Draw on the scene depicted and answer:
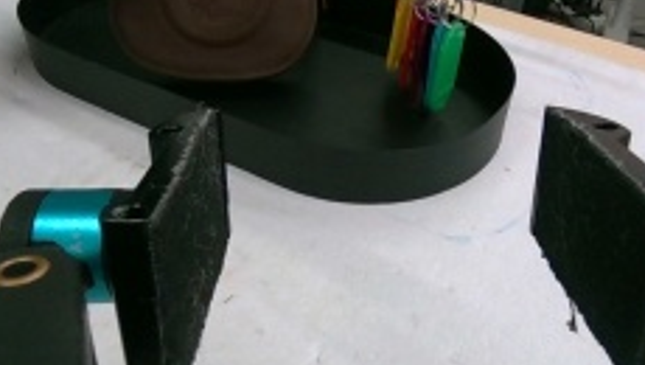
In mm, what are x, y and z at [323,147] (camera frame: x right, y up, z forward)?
(1, 15, 255)

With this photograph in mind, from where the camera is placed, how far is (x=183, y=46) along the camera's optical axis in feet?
1.05

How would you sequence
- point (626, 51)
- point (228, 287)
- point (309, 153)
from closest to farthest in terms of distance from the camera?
point (228, 287) < point (309, 153) < point (626, 51)

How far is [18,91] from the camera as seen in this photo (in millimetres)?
338

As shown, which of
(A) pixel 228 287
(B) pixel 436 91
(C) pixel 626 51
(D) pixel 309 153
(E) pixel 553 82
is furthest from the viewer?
(C) pixel 626 51

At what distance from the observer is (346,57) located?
369mm

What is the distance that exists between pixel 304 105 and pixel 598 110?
0.16 metres

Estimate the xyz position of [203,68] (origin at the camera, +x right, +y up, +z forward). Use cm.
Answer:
(-6.2, 6.0, 32.3)

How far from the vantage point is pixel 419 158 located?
0.846ft

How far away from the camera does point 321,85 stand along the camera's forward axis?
345 mm

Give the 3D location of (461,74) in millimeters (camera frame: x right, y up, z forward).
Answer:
(80, 62, 348)

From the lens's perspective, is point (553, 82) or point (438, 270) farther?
point (553, 82)

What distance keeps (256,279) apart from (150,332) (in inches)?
6.25

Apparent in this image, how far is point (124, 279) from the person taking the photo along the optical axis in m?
0.08

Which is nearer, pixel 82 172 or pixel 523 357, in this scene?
pixel 523 357

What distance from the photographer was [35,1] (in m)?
0.37

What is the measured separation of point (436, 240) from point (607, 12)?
6.190 feet

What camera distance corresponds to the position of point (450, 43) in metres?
0.29

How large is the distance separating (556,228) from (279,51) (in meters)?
0.23

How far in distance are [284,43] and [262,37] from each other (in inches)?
0.47

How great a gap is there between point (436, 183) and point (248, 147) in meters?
0.09

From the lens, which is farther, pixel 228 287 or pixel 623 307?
pixel 228 287

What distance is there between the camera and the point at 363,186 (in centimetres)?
26.5
